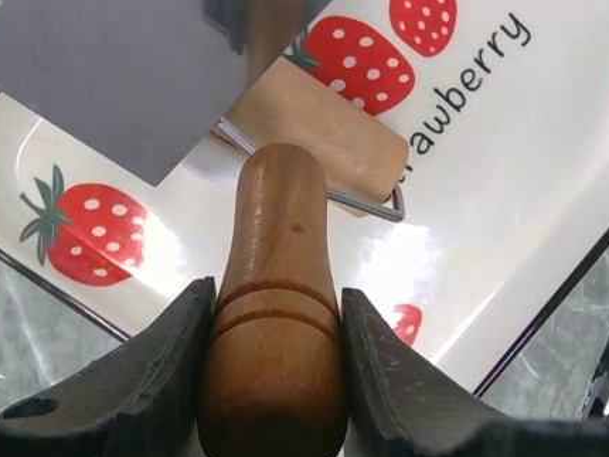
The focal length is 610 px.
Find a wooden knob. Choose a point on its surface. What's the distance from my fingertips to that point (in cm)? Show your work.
Where the fingertips would meet: pixel (284, 300), depth ≈ 14.9 cm
Wooden knob: pixel (272, 398), depth ≈ 8.1 cm
Ahead = object depth - fingertip depth = 8.1 - 14.9 = -6.8 cm
Right of the fingertips ≈ 0.1 cm
Down from the fingertips ≈ 0.5 cm
Straight-line distance = √(ahead² + right² + down²) = √((-6.8)² + 0.1² + 0.5²) = 6.8 cm
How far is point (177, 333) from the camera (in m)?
0.107
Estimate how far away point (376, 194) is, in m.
0.249
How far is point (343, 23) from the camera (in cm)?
27.6
